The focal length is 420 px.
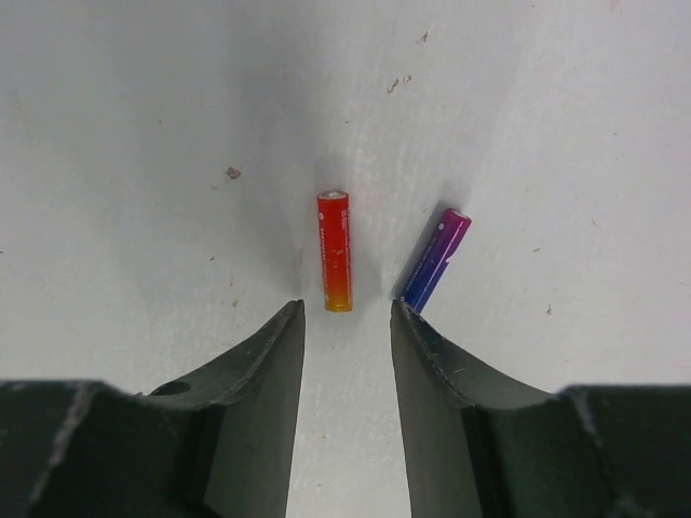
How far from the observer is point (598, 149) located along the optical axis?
0.15 m

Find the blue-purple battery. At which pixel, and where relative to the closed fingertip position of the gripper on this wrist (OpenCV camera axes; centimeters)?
(435,260), offset (3.2, -1.7, 0.4)

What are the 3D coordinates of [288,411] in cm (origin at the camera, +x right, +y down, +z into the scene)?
(-1.7, 4.1, 11.4)

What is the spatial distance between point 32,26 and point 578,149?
6.68 inches

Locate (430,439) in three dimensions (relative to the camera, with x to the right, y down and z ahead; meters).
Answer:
(0.015, 0.033, 0.077)

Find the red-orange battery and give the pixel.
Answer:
(335, 250)

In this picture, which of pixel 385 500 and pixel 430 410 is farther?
pixel 385 500

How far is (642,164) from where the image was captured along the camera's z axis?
160 mm

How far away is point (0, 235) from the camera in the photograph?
125mm

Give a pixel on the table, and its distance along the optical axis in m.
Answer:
(130, 130), 0.120 m

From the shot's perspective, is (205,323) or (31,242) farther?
(205,323)

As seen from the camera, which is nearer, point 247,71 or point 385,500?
point 247,71

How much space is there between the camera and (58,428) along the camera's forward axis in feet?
0.11

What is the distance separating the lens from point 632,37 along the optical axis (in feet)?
0.45

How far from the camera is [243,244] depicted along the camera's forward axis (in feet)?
0.47

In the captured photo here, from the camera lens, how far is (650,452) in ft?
0.10

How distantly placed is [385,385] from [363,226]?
78 millimetres

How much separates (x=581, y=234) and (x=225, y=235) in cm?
13.8

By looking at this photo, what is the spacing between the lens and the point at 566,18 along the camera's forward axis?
0.13m

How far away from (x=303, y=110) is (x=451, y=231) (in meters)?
0.06
